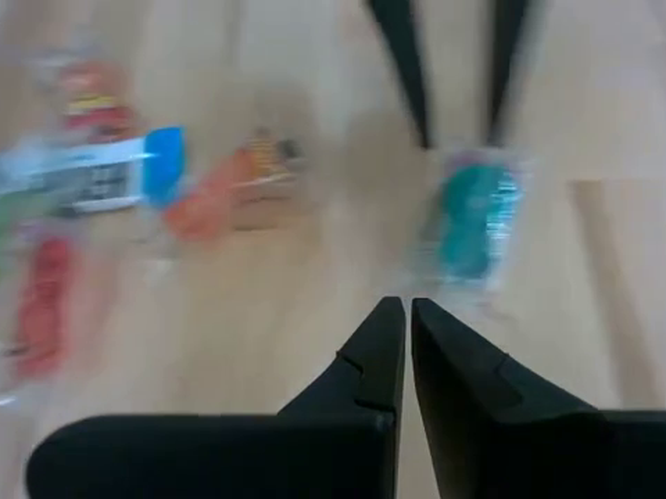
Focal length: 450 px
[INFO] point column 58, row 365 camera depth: 15 centimeters
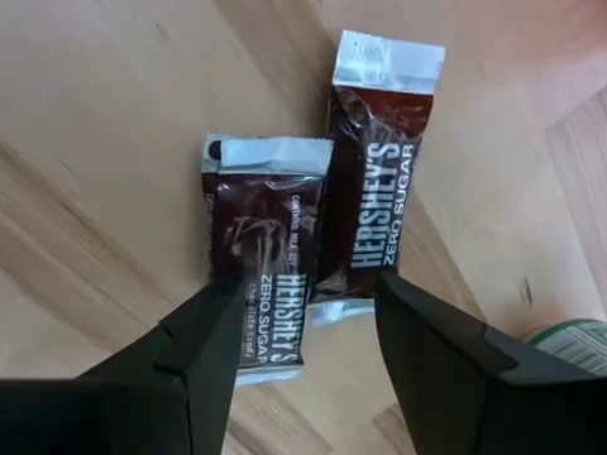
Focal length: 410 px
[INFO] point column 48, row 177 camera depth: 9 centimeters
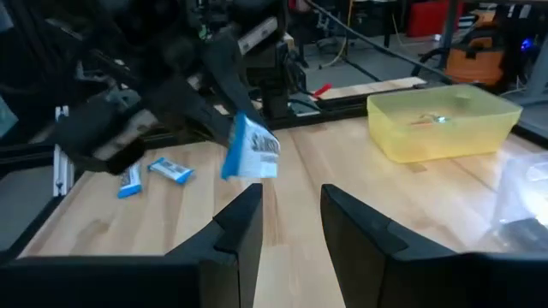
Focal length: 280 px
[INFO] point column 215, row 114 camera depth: 18 centimeters
